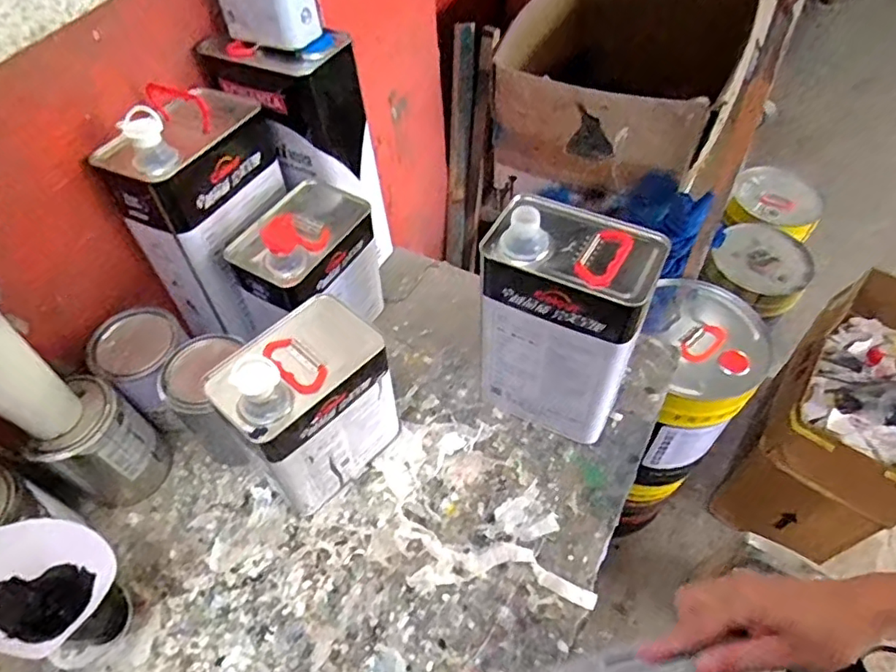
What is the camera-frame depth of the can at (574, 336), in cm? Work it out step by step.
Edges: (587, 210), (514, 417)
True span parallel to the image plane ≈ 24.7 cm
Span in the image = √((587 − 514)² + (417 − 210)²) = 219 px
Focal length ≈ 580 px
Distance from the camera = focal length × true span / span in the image = 580 × 24.7 / 219 = 65.4 cm
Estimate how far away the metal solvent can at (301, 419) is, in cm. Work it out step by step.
Edges: (257, 336), (362, 473)
True span parallel to the image plane ≈ 19.1 cm
Span in the image = √((362 − 257)² + (473 − 336)²) = 173 px
Distance from the camera = focal length × true span / span in the image = 580 × 19.1 / 173 = 64.0 cm
